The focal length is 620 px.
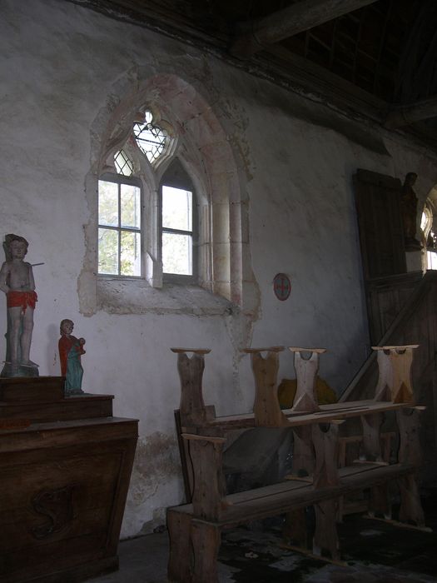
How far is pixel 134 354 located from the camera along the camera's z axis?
5.72 m

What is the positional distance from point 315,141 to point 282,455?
425 centimetres

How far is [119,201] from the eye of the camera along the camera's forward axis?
248 inches

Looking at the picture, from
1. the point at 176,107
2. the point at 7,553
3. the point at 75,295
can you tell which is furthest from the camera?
the point at 176,107

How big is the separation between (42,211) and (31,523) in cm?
251

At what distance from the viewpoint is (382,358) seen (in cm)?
596

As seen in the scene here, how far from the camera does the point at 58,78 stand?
215 inches

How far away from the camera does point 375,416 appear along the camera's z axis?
590 cm

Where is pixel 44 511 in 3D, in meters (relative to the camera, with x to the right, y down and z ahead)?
(-1.13, 1.42, 4.01)

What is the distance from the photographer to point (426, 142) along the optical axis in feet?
34.6

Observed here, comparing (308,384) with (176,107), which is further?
(176,107)

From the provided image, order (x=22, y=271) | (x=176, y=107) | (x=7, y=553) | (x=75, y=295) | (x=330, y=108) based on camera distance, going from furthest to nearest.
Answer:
(x=330, y=108)
(x=176, y=107)
(x=75, y=295)
(x=22, y=271)
(x=7, y=553)

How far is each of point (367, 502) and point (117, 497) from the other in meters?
2.63

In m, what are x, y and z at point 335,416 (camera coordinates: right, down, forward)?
(0.93, 0.99, 4.91)

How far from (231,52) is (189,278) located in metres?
2.61

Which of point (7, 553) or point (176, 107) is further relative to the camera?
point (176, 107)

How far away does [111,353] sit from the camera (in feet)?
18.2

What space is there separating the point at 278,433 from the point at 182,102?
3.64 meters

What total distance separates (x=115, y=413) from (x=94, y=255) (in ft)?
4.65

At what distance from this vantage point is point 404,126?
9.94 m

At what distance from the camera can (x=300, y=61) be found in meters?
8.03

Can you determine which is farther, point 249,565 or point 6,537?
point 249,565

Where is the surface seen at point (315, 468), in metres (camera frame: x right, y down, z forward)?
(0.76, 1.39, 4.88)
